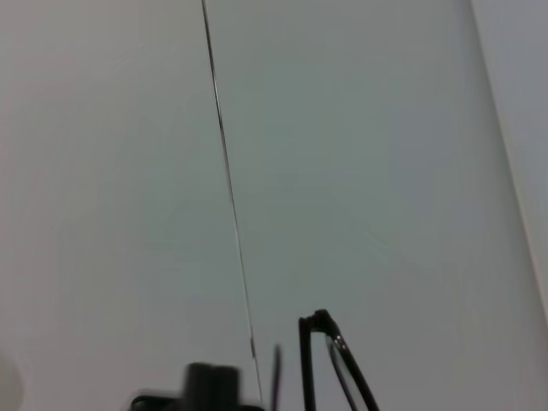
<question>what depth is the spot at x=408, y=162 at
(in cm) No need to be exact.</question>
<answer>74</answer>
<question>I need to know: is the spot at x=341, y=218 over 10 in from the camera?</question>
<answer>yes</answer>
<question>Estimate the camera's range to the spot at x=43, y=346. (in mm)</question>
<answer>698</answer>
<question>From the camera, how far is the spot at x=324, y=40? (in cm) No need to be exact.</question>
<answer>74</answer>
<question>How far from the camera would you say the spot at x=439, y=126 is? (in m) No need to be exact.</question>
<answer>0.74</answer>
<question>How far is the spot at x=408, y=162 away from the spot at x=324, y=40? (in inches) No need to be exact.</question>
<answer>7</answer>
